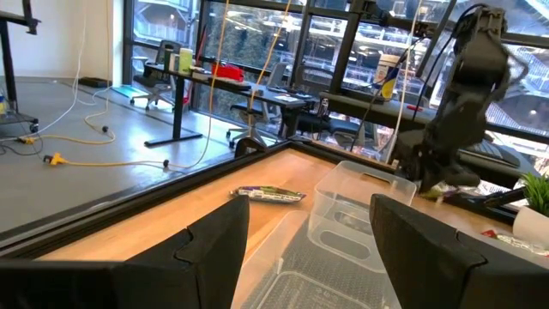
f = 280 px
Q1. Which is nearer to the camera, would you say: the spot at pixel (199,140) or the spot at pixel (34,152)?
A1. The spot at pixel (34,152)

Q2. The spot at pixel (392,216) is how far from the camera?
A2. 0.08 m

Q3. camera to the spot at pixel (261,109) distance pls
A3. 3.26 m

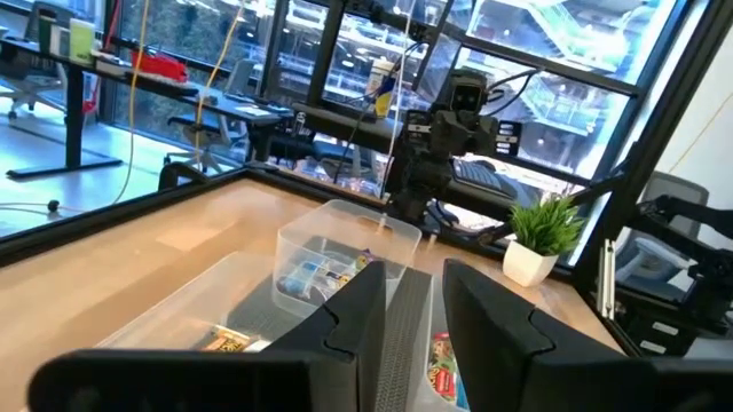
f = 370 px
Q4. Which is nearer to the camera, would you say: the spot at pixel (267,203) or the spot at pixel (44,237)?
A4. The spot at pixel (44,237)

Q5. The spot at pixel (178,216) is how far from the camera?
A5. 0.54 m

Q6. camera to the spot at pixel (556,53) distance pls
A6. 3.49 m

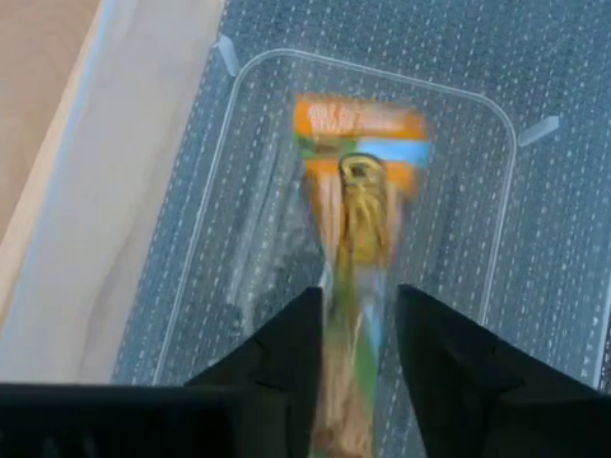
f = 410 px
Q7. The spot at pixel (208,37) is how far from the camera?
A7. 0.18 m

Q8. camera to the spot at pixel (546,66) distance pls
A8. 0.18 m

